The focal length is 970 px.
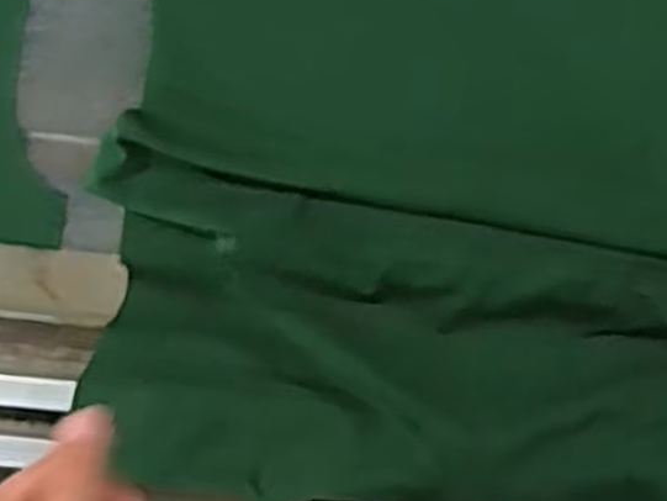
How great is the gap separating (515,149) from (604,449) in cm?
18.3

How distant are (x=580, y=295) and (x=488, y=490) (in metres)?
0.124

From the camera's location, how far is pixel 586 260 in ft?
1.861

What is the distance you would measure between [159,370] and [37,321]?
86 mm

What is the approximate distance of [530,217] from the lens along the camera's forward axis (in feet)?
1.874

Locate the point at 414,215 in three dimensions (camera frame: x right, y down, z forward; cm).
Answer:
(5.1, -2.2, 58.2)

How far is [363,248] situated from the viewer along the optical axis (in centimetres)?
58.6

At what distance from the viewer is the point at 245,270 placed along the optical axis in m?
0.592

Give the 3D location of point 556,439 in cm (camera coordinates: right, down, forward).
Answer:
(13.1, 11.0, 55.9)

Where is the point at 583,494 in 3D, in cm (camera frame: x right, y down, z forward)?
(14.7, 14.1, 56.1)

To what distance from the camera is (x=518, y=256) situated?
0.575 meters

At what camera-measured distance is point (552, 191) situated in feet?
1.860

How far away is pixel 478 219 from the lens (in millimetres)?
577

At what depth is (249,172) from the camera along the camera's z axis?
583 millimetres

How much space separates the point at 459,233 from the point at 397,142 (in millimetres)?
66

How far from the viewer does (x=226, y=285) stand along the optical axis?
59.4 cm
